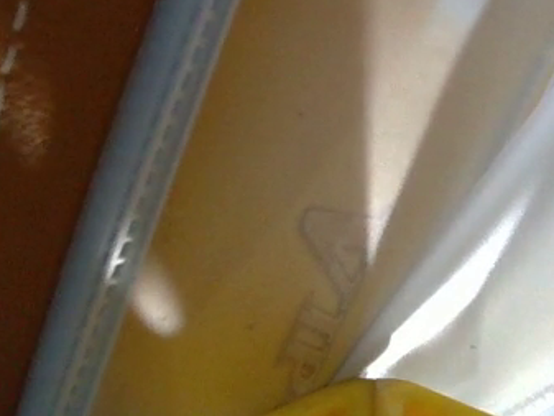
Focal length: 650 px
1. Is the camera more than 9 cm away from point <378, 40>?
A. Yes B. No
B.
2. Guess how far point <436, 86> is from the lens.
A. 4.6 cm B. 6.8 cm
B.
3. Looking at this photo, what's the depth of point <431, 147>?
A. 7.2 cm B. 4.7 cm
A.
4. Which has the lower depth value, point <309, 405> or point <101, 249>?
A. point <309, 405> B. point <101, 249>
B.
5. Guess how far point <520, 15> is from the lens.
A. 7.0 cm B. 12.9 cm C. 3.8 cm D. 23.9 cm
A.
